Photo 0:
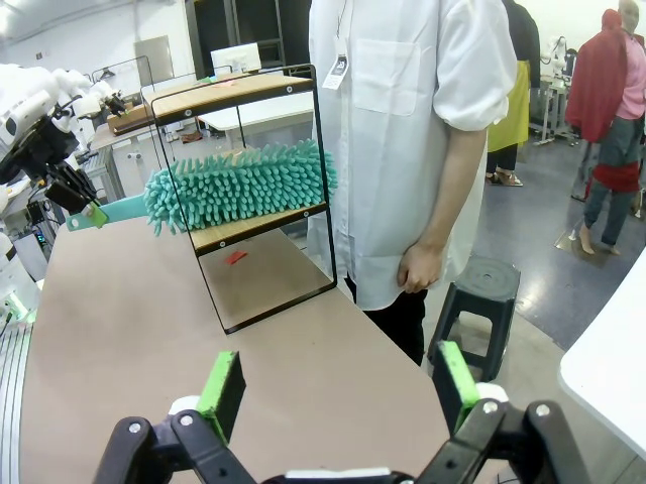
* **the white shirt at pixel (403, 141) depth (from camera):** 0.606 meters
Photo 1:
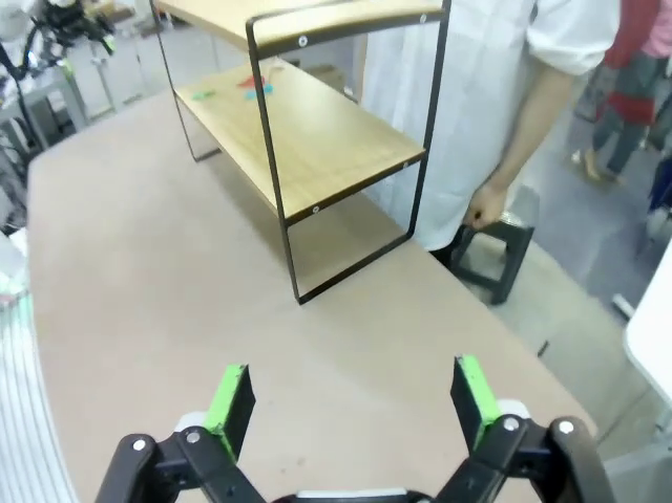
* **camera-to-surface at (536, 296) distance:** 1.432 meters
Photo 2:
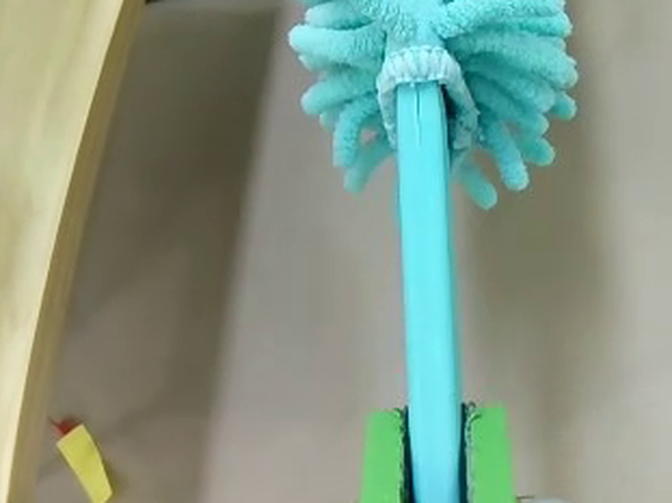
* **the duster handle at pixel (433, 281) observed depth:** 0.138 meters
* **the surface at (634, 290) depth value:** 0.363 meters
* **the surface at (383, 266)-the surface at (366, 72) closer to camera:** The surface at (366, 72)
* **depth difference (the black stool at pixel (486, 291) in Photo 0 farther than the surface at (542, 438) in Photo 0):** 1.118 meters
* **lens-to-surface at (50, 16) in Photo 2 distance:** 0.344 meters
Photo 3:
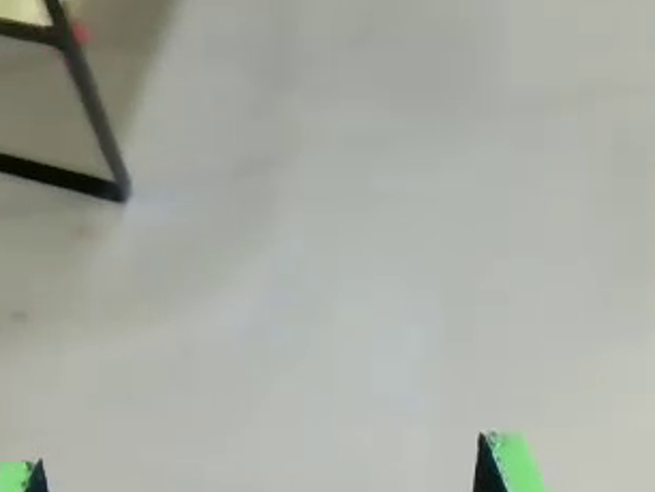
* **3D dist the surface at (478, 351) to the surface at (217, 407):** 0.137 meters
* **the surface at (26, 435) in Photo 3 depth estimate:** 0.364 meters
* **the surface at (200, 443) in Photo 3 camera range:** 0.372 meters
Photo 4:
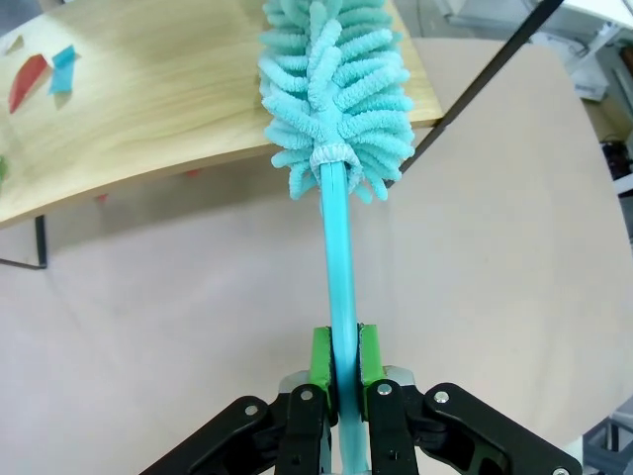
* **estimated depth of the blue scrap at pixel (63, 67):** 0.199 meters
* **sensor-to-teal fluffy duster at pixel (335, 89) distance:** 0.132 meters
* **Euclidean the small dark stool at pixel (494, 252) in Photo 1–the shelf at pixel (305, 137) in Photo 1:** 1.325 meters
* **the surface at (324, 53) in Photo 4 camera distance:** 0.124 meters
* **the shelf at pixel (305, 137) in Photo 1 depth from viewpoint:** 0.464 meters
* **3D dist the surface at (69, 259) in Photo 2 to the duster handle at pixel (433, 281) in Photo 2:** 0.199 meters
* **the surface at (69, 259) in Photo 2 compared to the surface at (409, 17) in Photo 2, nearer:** The surface at (409, 17) in Photo 2
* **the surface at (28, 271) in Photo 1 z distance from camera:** 0.544 meters
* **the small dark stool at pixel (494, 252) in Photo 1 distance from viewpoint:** 1.564 meters
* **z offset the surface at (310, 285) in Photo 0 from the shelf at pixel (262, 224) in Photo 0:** 0.135 meters
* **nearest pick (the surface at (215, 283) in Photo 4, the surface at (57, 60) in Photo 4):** The surface at (57, 60) in Photo 4
